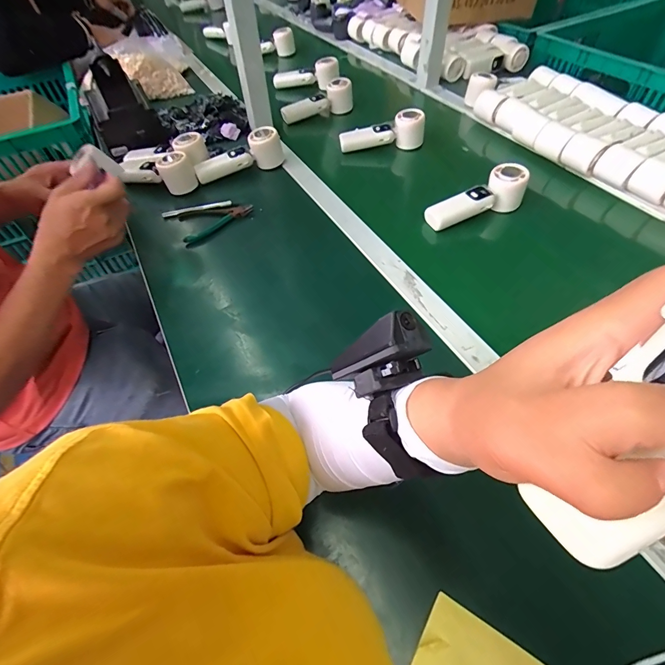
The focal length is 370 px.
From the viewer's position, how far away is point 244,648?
17.3 centimetres

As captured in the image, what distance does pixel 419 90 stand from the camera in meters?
0.919

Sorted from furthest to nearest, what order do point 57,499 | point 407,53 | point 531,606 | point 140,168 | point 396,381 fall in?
point 407,53, point 140,168, point 531,606, point 396,381, point 57,499

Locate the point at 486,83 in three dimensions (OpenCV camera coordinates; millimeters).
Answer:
(328, -532, 786)

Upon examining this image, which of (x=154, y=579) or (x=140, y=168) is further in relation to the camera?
(x=140, y=168)

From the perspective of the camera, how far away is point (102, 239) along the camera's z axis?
1.574 ft

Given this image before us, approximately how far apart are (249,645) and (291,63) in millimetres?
1387

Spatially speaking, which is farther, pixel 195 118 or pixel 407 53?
pixel 407 53

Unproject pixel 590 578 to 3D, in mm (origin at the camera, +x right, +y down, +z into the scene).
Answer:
(249, 237, 356)

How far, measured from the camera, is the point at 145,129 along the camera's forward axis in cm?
73.9

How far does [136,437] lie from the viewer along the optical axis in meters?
0.200

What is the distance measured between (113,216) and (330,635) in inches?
19.42

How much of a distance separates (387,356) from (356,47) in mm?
1257

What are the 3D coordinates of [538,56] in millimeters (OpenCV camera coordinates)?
(542, -725, 968)

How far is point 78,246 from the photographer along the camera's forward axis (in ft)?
1.515

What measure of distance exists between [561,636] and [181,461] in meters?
0.398

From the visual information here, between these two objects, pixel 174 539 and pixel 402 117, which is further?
pixel 402 117

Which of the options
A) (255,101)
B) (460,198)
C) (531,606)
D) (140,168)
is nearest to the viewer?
(531,606)

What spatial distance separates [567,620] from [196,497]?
38.3 centimetres

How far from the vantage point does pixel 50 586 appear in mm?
144

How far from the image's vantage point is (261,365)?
43.7 centimetres

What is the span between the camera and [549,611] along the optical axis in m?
0.359

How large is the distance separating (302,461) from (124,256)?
0.954 meters
